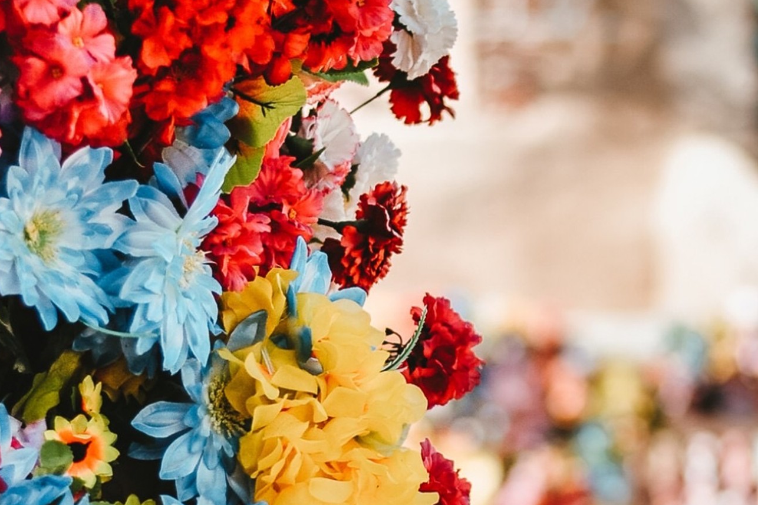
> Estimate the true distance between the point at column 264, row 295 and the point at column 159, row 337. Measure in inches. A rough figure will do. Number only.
3
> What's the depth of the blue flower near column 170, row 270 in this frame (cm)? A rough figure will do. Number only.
120
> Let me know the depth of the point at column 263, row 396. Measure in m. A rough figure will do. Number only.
1.27
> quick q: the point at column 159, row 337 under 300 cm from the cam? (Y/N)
Y
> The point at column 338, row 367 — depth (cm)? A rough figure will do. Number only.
129
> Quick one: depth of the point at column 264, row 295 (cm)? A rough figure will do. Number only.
129
